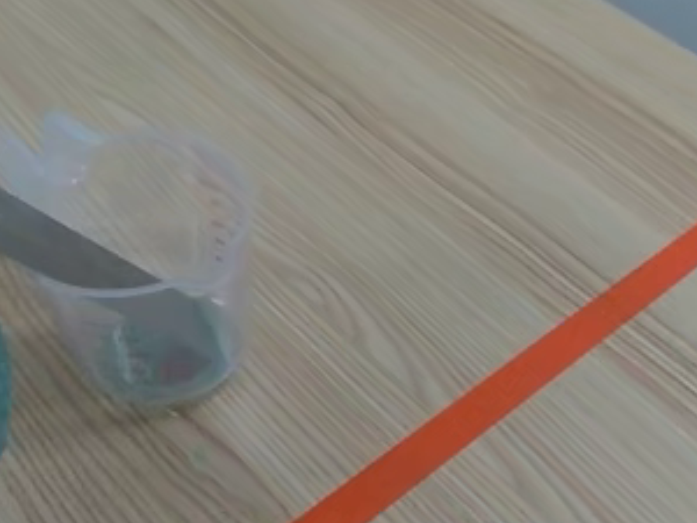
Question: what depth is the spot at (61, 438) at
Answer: The spot at (61, 438) sits about 39.0 cm away.

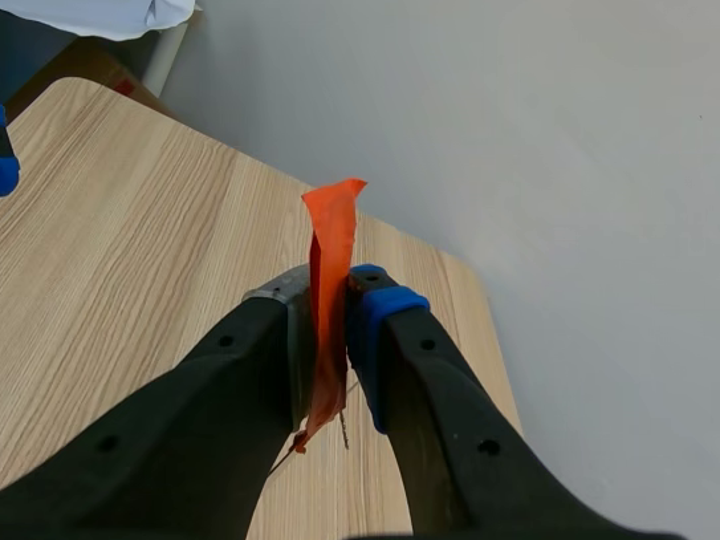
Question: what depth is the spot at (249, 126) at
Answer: The spot at (249, 126) sits about 90.0 cm away.

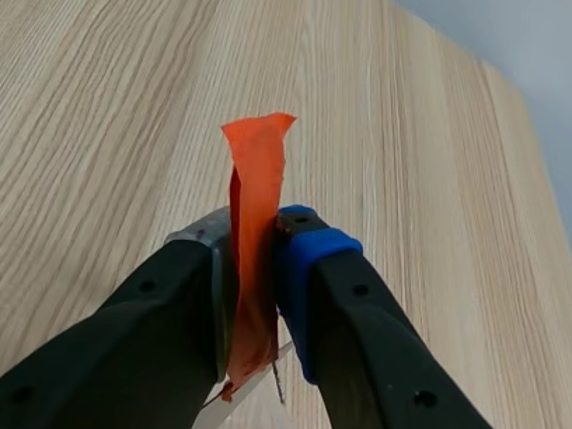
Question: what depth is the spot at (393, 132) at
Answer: The spot at (393, 132) sits about 46.7 cm away.

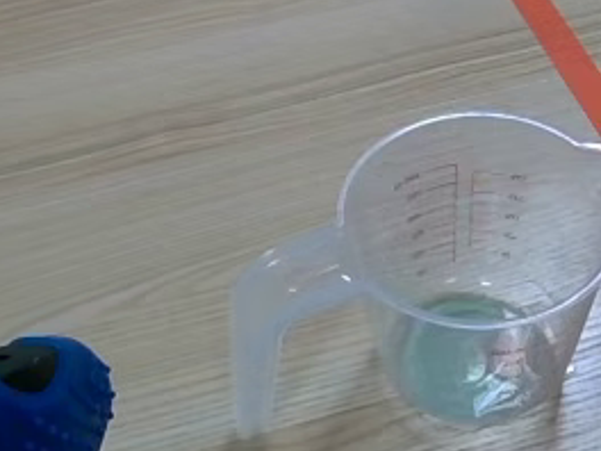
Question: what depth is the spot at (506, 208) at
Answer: The spot at (506, 208) sits about 33.8 cm away.

